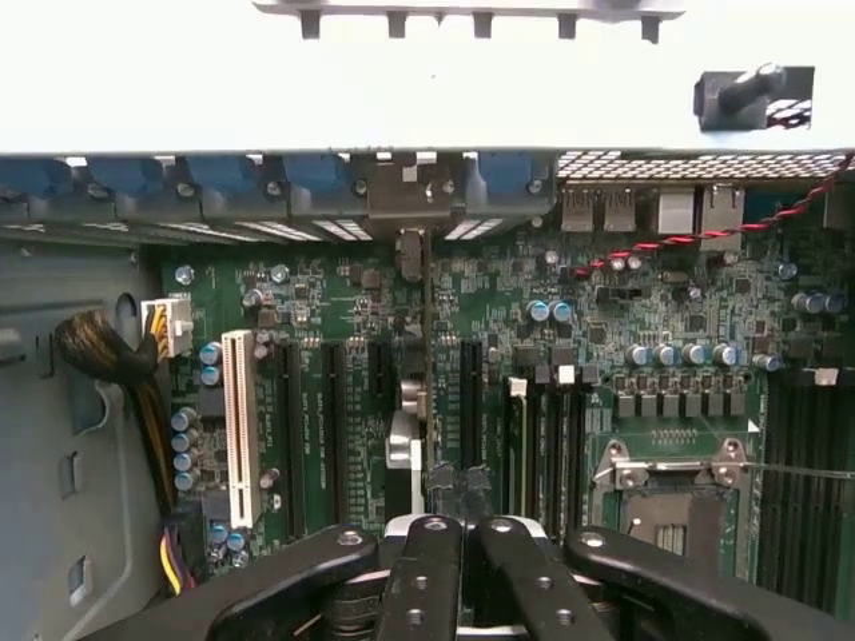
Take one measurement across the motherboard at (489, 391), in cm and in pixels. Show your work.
Physical span ≈ 29.6 cm
Edge pixels: (171, 382), (822, 402)
Span in the image = √((822 − 171)² + (402 − 382)²) = 651 px
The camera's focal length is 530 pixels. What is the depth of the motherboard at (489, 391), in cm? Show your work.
Distance from the camera = focal length × physical span ÷ span in the image = 530 × 29.6 ÷ 651 = 24.1 cm
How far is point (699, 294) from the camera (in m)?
0.23
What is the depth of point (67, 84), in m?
0.08
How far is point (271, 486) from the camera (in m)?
0.24
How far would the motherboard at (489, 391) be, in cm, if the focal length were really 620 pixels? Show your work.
Distance from the camera = focal length × physical span ÷ span in the image = 620 × 29.6 ÷ 651 = 28.2 cm
